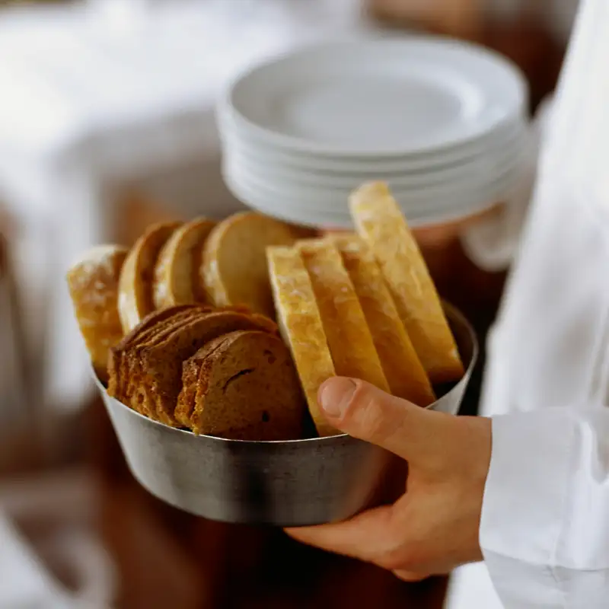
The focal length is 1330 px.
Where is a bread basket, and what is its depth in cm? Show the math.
Location: (266, 464)
Endpoints: (141, 483), (455, 412)
Span in the image = √((455 − 141)² + (483 − 412)²) = 322 px
True span ≈ 19.0 cm
Distance from the camera = focal length × true span / span in the image = 1330 × 19.0 / 322 = 78.5 cm
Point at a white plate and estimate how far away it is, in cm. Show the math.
Location: (377, 164)
Endpoints: (227, 151), (521, 144)
Span in the image = √((521 − 227)² + (151 − 144)²) = 294 px
True span ≈ 23.4 cm
Distance from the camera = focal length × true span / span in the image = 1330 × 23.4 / 294 = 105.9 cm
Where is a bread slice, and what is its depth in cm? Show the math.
Location: (407, 279)
Endpoints: (365, 185), (451, 380)
Span in the image = √((451 − 365)² + (380 − 185)²) = 213 px
True span ≈ 13.1 cm
Distance from the camera = focal length × true span / span in the image = 1330 × 13.1 / 213 = 81.8 cm
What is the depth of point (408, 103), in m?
1.200
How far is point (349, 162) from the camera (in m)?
1.036
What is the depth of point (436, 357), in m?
0.810
